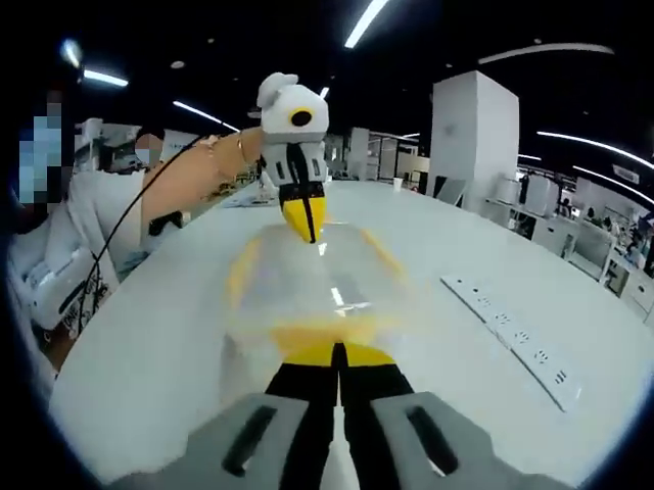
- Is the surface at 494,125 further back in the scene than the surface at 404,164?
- No
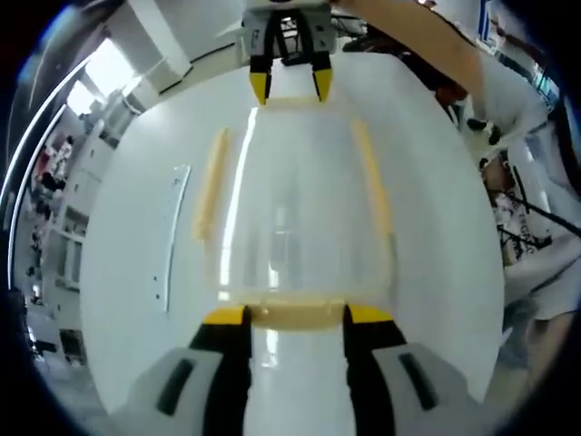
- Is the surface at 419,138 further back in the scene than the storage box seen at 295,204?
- Yes
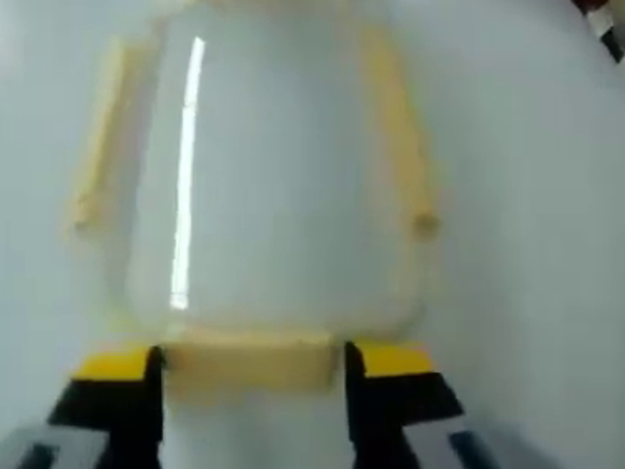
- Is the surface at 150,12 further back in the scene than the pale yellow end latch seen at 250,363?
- Yes
